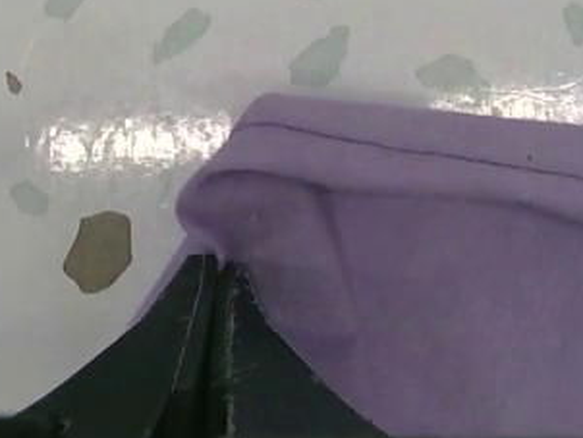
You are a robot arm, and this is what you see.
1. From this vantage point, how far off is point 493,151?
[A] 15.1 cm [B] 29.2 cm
[A]
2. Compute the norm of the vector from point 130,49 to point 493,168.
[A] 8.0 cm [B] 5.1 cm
[A]
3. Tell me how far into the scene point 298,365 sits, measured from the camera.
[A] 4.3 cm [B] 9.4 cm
[B]
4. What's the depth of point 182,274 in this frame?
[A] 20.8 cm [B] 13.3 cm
[B]
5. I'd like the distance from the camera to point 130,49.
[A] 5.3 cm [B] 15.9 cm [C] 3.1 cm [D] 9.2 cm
[B]
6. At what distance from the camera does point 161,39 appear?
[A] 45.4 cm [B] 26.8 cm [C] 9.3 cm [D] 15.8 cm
[D]
